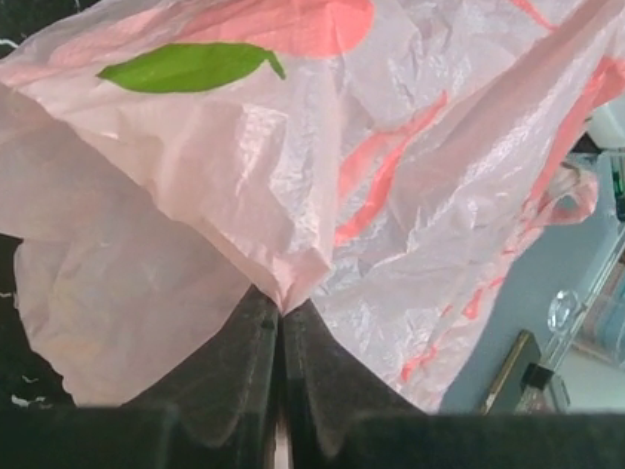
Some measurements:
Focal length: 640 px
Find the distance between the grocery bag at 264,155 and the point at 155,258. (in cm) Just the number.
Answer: 4.1
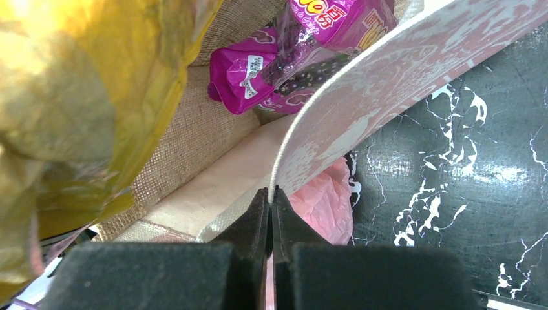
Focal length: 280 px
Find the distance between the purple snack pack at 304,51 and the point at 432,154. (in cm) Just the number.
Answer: 17.5
